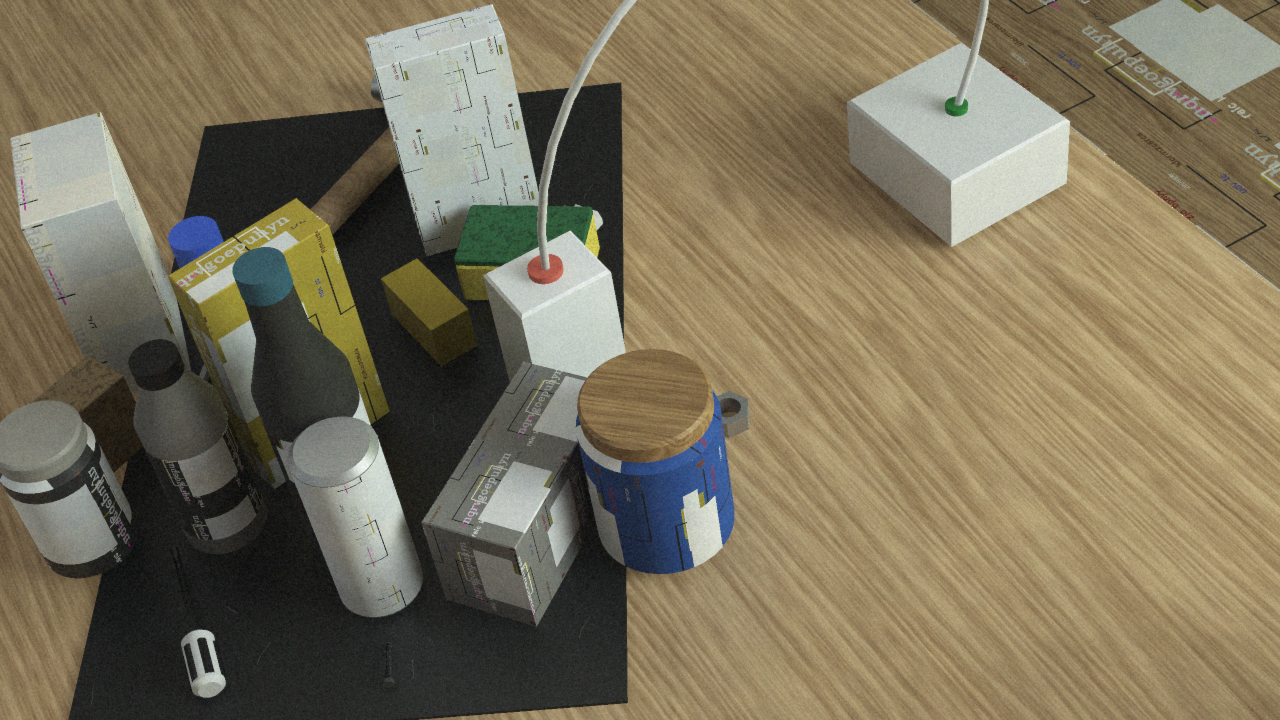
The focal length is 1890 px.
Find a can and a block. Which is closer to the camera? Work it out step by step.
Can: at (356, 515), depth ≈ 108.4 cm
Block: at (429, 312), depth ≈ 128.7 cm
Comparison: 108.4 < 128.7
Answer: can
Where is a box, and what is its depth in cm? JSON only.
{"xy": [94, 242], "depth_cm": 122.2}
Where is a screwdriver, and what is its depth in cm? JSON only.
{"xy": [199, 647], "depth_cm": 113.2}
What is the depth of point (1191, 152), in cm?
231.8
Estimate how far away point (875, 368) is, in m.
1.253
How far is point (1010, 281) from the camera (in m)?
1.293
